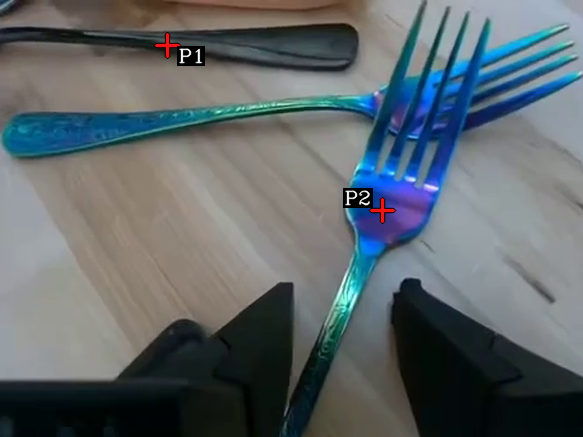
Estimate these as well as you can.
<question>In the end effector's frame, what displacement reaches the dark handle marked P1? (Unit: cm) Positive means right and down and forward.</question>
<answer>(-5.3, -6.5, +4.4)</answer>
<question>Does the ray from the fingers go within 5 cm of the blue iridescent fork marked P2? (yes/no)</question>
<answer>yes</answer>
